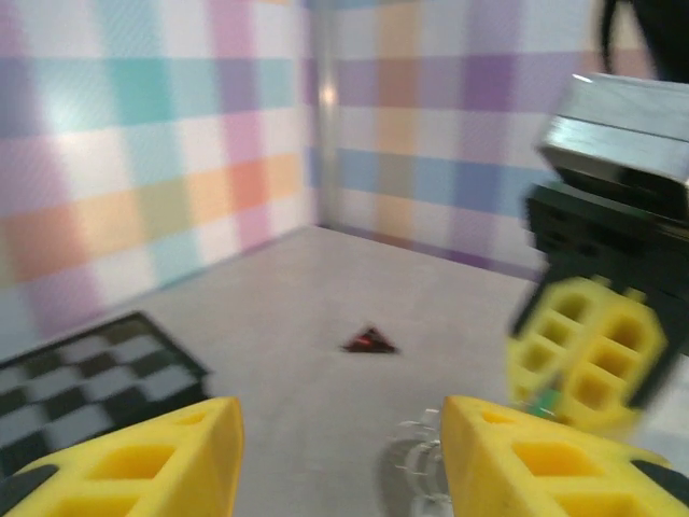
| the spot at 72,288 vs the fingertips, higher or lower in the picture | higher |
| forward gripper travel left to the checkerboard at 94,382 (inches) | 9.9 |
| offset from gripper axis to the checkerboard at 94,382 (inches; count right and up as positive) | [-9.5, -8.6] |
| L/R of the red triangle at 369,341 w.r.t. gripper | right |
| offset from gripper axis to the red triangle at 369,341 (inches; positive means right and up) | [1.5, -9.9] |
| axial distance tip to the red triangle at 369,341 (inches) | 14.2 |
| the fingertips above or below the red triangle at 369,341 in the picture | below |
